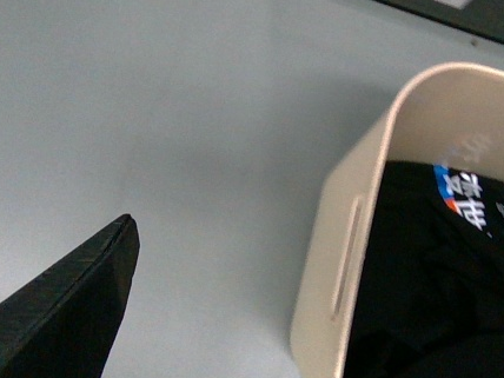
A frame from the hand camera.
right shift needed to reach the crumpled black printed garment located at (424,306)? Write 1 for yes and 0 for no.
1
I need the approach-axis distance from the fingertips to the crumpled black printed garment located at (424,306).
8.2 in
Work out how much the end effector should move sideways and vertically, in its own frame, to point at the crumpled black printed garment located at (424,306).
right: 4.5 in and down: 10.2 in
